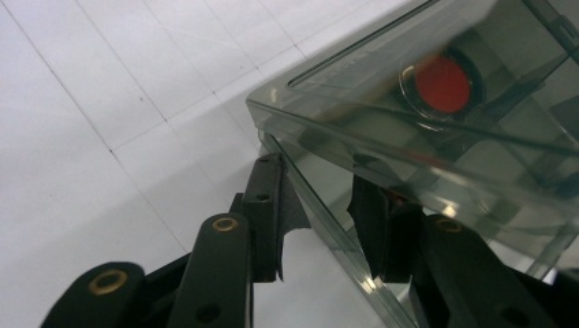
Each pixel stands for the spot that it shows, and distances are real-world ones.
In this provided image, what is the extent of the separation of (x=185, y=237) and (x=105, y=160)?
5.4 centimetres

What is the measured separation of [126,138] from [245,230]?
0.366ft

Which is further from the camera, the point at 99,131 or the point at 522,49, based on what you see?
the point at 522,49

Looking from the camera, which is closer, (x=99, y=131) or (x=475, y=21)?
(x=99, y=131)

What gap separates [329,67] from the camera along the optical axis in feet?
0.578

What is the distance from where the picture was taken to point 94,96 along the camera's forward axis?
0.152 metres

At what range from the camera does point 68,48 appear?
15.5 centimetres

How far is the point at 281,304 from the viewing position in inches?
5.73

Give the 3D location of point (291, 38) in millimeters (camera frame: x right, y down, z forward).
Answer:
(1, -79, 186)

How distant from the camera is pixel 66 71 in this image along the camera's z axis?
0.152 meters

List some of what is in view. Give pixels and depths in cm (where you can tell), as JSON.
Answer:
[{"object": "disc", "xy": [443, 82], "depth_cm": 18.5}, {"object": "corner wall", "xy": [321, 220]}]

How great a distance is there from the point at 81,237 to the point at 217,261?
0.110 m

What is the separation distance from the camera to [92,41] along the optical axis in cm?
15.9

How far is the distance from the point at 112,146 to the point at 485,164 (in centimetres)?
21.6

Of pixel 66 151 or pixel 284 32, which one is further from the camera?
pixel 284 32

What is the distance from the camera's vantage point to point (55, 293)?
5.01 inches

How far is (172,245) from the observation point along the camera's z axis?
14.2cm

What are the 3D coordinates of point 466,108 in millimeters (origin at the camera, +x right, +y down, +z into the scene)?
(111, -35, 186)
